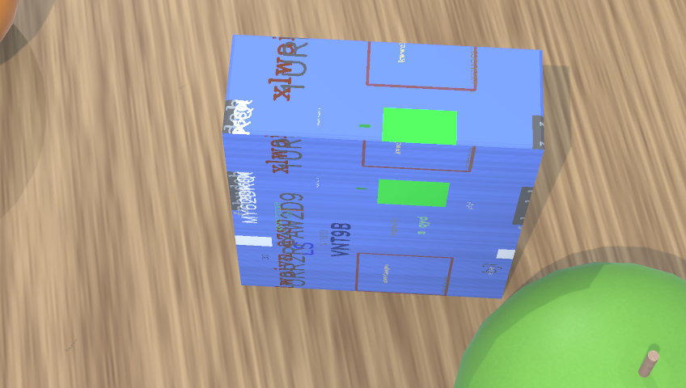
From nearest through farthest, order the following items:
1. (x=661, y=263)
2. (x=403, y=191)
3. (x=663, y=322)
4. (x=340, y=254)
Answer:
1. (x=663, y=322)
2. (x=403, y=191)
3. (x=340, y=254)
4. (x=661, y=263)

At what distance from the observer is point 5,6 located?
0.410 metres

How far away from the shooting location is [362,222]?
36.1cm

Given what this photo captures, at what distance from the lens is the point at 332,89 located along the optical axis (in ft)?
1.079

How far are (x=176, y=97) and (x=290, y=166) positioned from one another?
10.6 centimetres

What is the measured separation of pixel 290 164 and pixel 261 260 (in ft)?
0.187

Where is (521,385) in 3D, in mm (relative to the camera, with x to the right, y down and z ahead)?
(41, 44, 316)

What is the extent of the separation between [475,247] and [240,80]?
3.31 inches

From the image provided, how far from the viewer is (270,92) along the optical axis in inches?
12.93

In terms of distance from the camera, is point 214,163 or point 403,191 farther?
point 214,163

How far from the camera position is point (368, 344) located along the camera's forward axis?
393 mm

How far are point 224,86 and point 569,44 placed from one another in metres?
0.112

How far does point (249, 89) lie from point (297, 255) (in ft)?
0.223

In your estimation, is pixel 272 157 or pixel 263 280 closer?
pixel 272 157

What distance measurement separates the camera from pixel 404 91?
32.9 centimetres

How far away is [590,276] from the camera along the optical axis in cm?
33.3

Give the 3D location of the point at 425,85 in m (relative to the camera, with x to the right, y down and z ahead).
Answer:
(0.020, -0.026, 0.330)

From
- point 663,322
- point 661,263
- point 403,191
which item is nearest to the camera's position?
point 663,322

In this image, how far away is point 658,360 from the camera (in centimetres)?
31.2

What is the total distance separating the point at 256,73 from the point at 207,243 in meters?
0.091

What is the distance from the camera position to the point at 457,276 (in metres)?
0.388

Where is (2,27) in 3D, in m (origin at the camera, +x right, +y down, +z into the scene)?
(-0.102, -0.050, 0.414)
